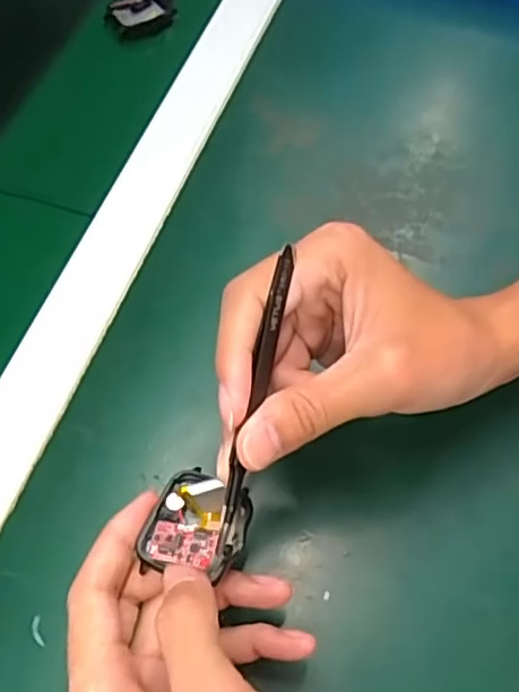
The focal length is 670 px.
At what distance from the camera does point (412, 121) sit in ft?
1.492

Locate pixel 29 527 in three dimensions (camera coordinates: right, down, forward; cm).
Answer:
(-11.1, 8.8, 31.5)

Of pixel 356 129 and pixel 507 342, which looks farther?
pixel 356 129

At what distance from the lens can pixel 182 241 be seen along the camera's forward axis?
1.305ft

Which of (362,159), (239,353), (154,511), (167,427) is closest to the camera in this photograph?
(239,353)

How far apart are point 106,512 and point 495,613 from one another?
0.611 ft

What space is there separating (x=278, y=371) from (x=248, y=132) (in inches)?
8.97

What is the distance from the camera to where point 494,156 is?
44.3cm

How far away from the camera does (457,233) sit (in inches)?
16.03

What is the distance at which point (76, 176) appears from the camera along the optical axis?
52.1 cm

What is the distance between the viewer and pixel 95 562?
0.807 ft

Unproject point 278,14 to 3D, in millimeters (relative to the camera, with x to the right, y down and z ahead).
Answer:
(14, -246, 512)

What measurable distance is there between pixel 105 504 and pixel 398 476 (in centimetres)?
14.5

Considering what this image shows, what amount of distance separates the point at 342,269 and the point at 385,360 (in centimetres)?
4.0

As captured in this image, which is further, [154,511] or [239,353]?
[154,511]

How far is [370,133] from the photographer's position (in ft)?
1.473

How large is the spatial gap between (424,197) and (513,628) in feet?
0.826

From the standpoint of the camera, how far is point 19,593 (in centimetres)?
30.0

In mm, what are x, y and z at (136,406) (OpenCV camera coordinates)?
(-64, 32, 344)

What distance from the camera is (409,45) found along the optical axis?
507mm

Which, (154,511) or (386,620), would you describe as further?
(386,620)

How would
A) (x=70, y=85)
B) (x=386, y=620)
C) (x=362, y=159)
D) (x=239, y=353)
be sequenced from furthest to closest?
(x=70, y=85), (x=362, y=159), (x=386, y=620), (x=239, y=353)

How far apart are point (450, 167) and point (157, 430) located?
252mm
